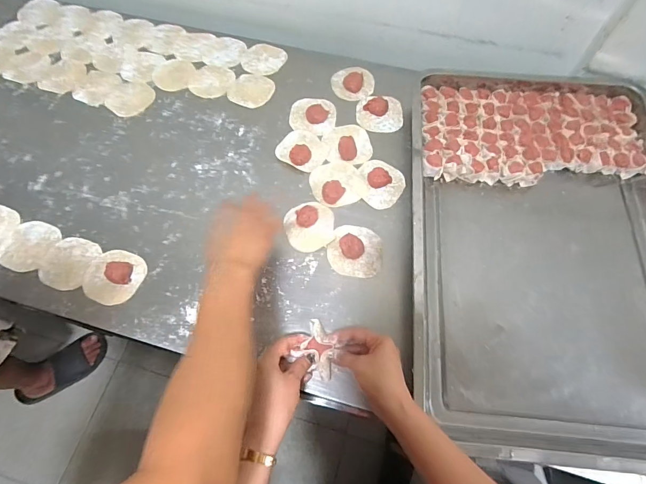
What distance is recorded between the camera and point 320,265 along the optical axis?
0.557 meters

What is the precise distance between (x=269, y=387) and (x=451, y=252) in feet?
1.060

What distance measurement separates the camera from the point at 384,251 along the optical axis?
56.7 centimetres

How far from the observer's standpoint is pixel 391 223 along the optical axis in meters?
0.587

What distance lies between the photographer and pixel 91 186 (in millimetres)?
610

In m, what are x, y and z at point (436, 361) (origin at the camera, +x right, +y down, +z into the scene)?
(0.151, 0.159, 0.498)

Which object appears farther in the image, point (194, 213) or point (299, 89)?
point (299, 89)

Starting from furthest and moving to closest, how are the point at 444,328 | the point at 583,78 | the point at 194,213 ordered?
the point at 583,78 > the point at 194,213 > the point at 444,328

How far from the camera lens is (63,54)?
72.8 cm

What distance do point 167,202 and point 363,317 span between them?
1.177 feet

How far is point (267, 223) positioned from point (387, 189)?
0.227 m

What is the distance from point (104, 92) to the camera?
0.691m

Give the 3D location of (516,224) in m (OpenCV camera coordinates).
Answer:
(0.302, -0.027, 0.584)

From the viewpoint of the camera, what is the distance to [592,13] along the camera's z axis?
604mm

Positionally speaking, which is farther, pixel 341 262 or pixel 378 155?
pixel 378 155

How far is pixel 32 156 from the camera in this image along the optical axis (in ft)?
2.089

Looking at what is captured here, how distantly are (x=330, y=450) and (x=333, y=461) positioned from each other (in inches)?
1.28

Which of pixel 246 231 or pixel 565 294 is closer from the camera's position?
pixel 246 231

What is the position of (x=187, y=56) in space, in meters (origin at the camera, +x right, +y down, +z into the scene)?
(-0.262, -0.361, 0.730)

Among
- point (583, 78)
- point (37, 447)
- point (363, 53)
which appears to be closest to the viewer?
point (583, 78)

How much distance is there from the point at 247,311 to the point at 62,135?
1.749 ft

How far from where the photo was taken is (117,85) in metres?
0.700

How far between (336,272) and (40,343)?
3.895 feet
